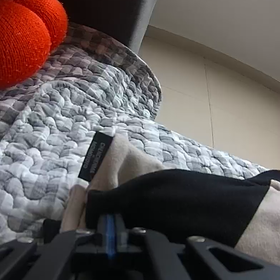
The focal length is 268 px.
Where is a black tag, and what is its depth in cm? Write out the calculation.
Location: (93, 154)
Opposite edges: (84, 181), (104, 133)
Size in the image = √((104 - 84)² + (181 - 133)²) = 52 px
True size ≈ 3.4 cm
Depth = focal length · true size / size in the image = 268 · 3.4 / 52 = 17.5 cm
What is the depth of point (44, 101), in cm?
27.1
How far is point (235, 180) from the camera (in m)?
0.175
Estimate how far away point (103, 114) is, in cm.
30.5
